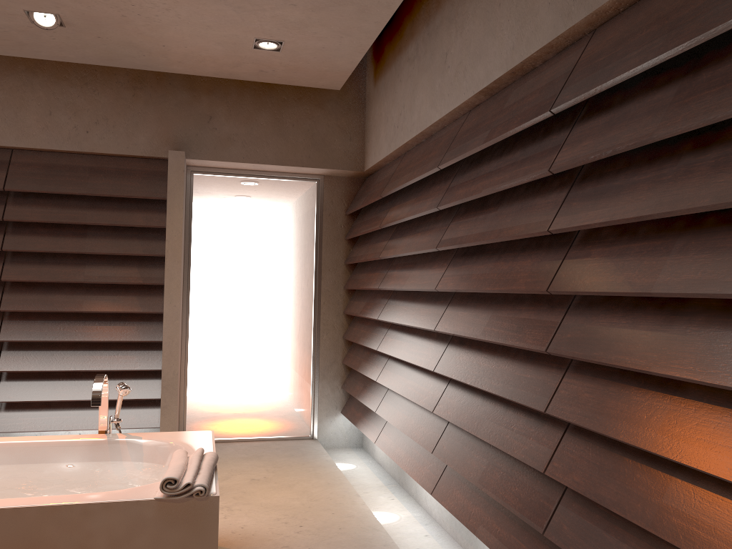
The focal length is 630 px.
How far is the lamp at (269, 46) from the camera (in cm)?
356.8
